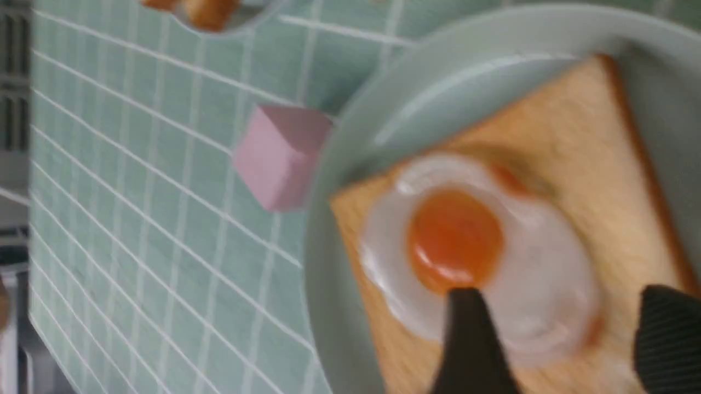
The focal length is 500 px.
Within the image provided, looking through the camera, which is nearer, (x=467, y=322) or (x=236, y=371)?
(x=467, y=322)

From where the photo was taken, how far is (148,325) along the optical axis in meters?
0.407

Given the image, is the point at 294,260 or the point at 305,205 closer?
the point at 305,205

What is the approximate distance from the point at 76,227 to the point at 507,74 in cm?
46.7

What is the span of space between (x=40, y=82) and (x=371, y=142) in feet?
1.567

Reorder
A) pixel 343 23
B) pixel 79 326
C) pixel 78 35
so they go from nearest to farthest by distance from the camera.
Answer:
pixel 343 23 → pixel 78 35 → pixel 79 326

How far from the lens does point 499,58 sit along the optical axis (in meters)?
0.168

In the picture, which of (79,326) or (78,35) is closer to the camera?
(78,35)

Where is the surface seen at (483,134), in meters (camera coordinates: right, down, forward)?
(0.040, -0.023, 0.162)

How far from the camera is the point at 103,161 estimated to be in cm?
43.4

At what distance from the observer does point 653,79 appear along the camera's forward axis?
0.473 ft

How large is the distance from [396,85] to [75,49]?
38.7 cm

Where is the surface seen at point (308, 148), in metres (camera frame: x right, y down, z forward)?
(-0.022, -0.024, 0.208)

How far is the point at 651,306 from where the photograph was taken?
10.1cm

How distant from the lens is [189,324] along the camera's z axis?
36.0cm

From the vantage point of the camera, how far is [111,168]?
423 mm

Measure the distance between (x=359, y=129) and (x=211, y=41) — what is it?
0.147 meters

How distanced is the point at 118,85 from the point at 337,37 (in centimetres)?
25.0

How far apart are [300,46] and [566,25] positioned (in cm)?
13.6

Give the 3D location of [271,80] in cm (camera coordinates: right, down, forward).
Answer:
(-4.8, -6.7, 26.6)

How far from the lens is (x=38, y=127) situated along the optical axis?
542 millimetres

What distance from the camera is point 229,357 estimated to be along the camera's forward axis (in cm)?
32.9

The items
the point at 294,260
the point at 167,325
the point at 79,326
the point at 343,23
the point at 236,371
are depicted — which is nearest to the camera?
the point at 343,23
